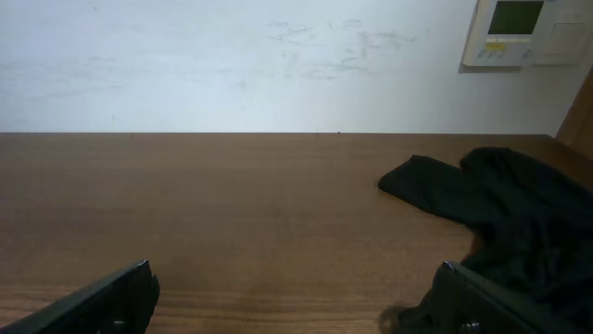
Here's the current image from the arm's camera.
Q: distance from fingertips to the black cloth at (x=522, y=205) (meters)? Tell me briefly.
A: Approximately 0.424 m.
